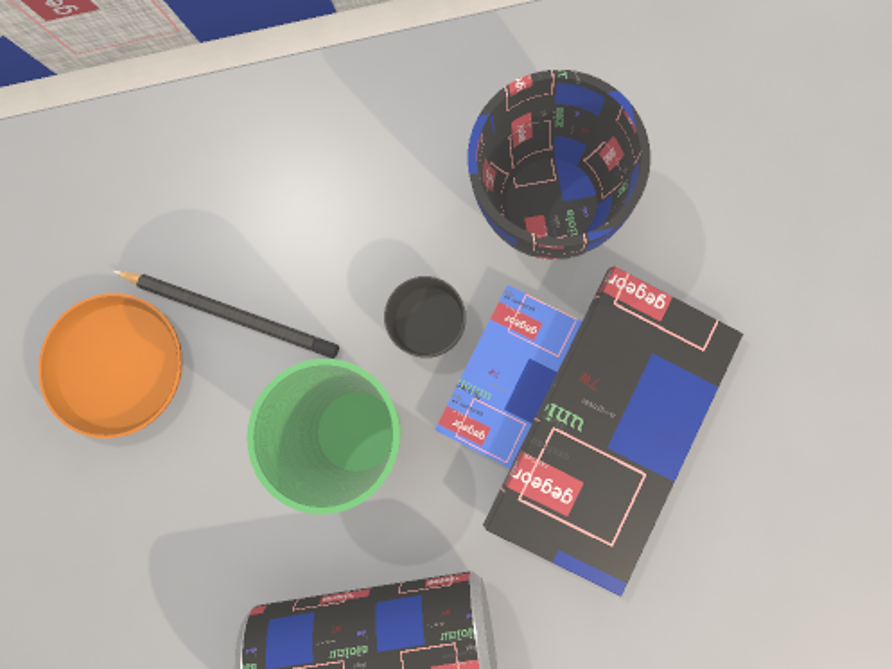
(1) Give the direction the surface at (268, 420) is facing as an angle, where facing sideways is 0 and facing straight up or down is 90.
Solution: About 7 degrees.
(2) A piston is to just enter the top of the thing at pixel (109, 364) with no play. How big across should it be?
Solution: About 0.078 meters.
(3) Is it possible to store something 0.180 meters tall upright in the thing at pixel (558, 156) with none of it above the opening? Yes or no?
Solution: No.
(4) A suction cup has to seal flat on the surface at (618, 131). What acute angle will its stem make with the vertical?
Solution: About 87 degrees.
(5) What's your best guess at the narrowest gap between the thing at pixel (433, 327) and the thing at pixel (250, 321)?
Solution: About 0.032 meters.
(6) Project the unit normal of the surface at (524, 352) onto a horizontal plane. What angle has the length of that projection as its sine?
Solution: About 0 degrees.
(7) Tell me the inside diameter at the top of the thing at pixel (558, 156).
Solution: About 0.077 meters.
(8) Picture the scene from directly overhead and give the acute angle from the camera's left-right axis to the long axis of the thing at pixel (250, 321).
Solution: About 20 degrees.
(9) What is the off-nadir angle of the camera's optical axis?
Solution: About 7 degrees.
